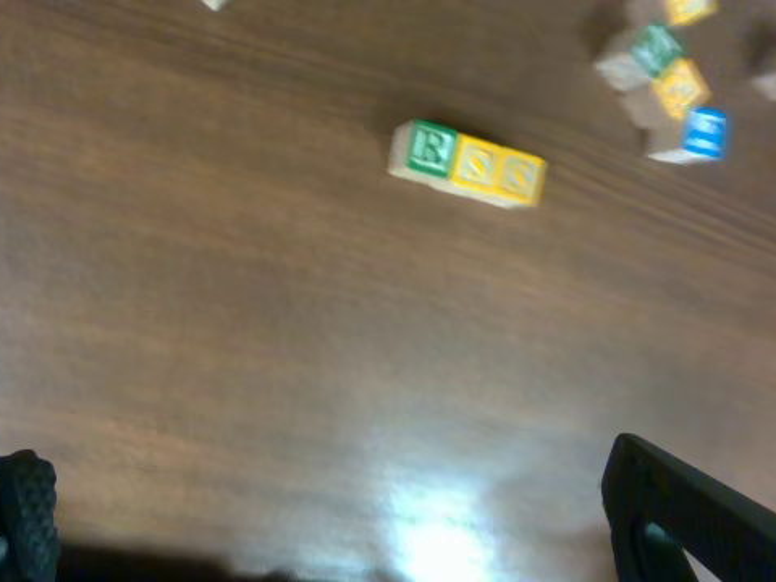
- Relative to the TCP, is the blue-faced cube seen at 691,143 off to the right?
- yes
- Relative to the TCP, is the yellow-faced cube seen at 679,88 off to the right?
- yes
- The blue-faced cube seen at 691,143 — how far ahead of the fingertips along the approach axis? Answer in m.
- 0.296 m
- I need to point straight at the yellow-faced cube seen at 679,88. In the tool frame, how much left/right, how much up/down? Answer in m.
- 0.249 m right, then 0.041 m up
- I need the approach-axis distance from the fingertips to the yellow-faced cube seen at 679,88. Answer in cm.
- 30.6 cm
